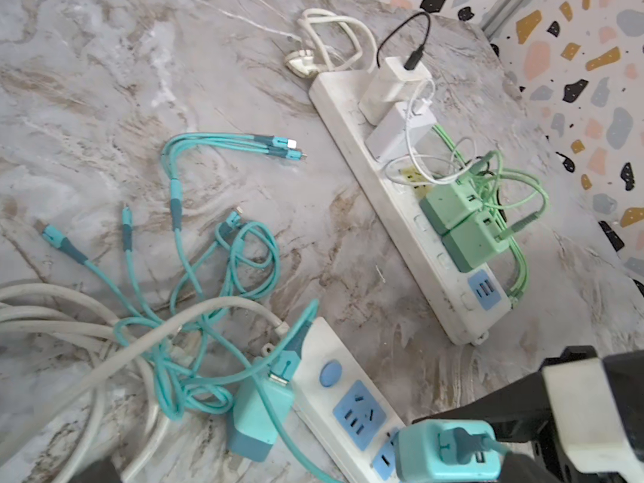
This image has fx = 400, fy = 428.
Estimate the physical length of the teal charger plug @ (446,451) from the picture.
approximately 55 mm

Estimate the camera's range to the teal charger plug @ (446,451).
approximately 193 mm

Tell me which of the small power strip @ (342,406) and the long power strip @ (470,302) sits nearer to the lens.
the small power strip

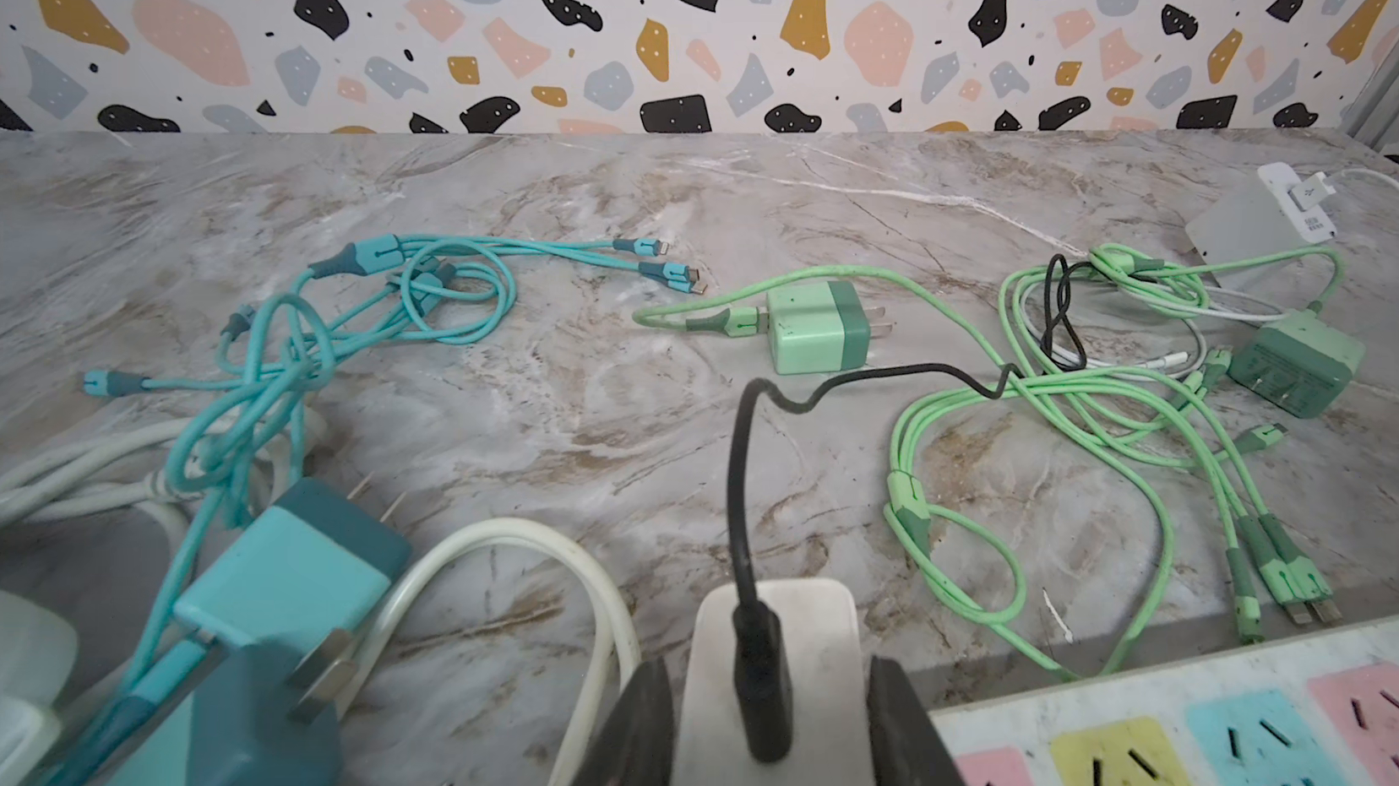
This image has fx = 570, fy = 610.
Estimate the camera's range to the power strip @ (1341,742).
approximately 156 mm

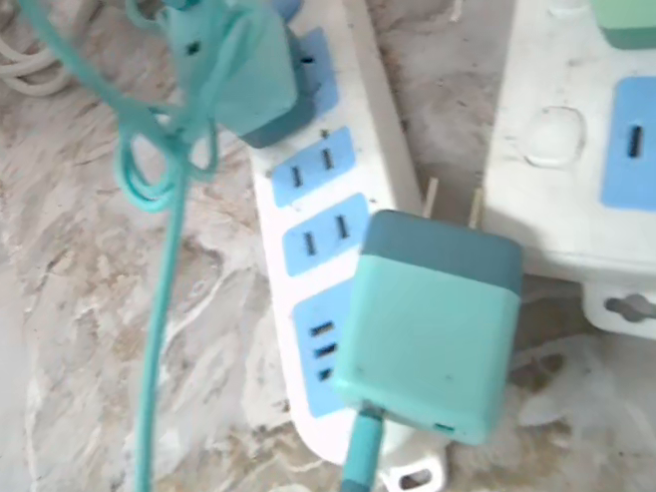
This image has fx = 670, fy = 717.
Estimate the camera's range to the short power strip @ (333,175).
approximately 221 mm

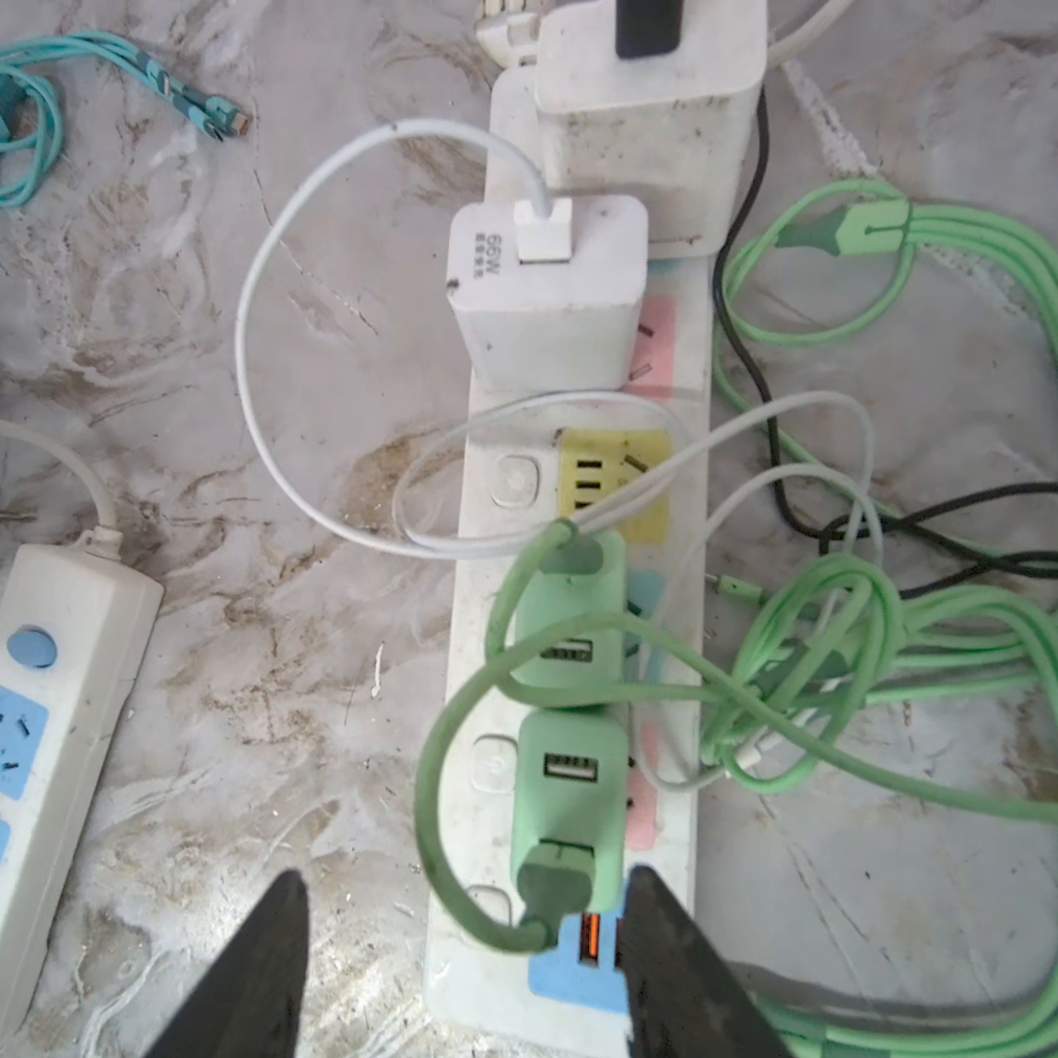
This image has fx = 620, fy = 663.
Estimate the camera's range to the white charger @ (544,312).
approximately 155 mm

